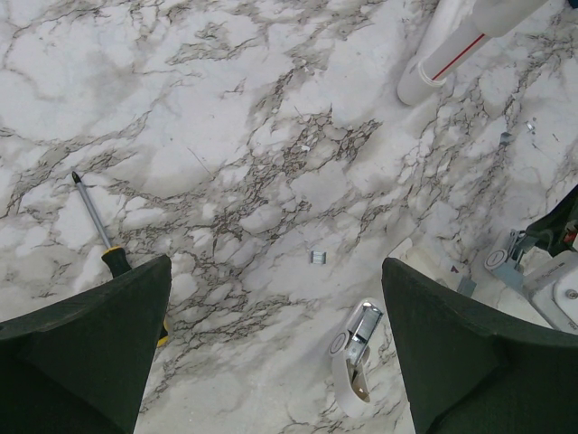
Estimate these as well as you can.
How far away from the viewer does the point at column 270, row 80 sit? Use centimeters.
Roughly 35.5 centimeters from the viewpoint.
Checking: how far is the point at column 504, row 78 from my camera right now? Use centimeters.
The point at column 504, row 78 sits about 43.0 centimeters away.
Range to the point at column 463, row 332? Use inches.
It's roughly 3.1 inches from the lens.
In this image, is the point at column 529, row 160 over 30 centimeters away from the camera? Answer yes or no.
Yes
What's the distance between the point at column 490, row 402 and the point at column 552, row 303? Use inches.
About 7.2 inches apart.
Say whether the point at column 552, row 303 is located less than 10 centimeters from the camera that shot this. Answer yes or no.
No
